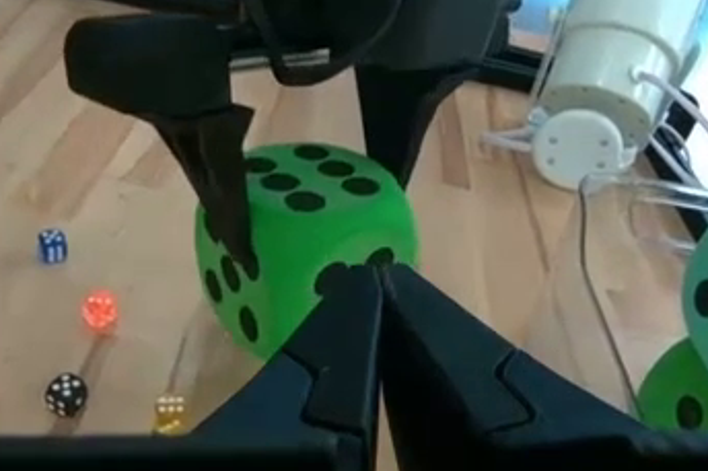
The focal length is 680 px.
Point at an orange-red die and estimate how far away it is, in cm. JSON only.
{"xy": [99, 303], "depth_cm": 34.7}
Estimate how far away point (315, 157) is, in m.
0.309
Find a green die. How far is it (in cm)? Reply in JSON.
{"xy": [328, 204], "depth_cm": 27.8}
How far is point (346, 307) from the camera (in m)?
0.089
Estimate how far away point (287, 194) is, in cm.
28.2
